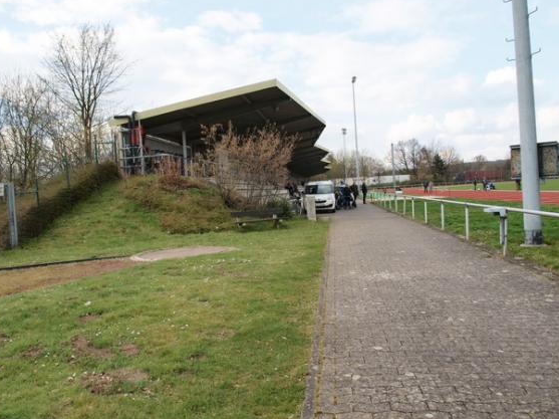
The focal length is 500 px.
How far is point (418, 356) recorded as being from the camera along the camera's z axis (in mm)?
4276

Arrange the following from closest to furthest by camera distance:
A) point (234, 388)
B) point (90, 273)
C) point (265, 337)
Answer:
1. point (234, 388)
2. point (265, 337)
3. point (90, 273)

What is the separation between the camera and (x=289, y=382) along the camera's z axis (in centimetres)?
384

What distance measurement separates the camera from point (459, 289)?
6741 mm

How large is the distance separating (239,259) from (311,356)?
5.79 meters

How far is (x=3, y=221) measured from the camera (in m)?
16.4

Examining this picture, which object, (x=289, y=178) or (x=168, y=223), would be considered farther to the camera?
(x=289, y=178)

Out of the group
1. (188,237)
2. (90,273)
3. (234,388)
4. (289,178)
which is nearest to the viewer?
(234,388)

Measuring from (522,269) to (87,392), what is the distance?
656cm

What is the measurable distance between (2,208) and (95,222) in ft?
10.0

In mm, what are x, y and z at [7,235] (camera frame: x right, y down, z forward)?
(-8795, 843, 16228)

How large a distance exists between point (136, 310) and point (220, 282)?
70.6 inches

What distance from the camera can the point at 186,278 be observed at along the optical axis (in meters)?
8.21

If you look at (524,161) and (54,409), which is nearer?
(54,409)

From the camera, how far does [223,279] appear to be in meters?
7.99

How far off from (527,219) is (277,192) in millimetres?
12820

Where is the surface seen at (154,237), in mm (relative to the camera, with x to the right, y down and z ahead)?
(-4174, 935, 16738)

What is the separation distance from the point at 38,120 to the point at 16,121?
1197 millimetres

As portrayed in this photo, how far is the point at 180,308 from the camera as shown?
620 centimetres

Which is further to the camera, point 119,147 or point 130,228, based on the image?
point 119,147

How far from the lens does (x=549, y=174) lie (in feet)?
33.2

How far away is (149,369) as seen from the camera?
4.29m

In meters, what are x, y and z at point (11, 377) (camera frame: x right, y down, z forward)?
(-2.34, 1.46, 4.37)
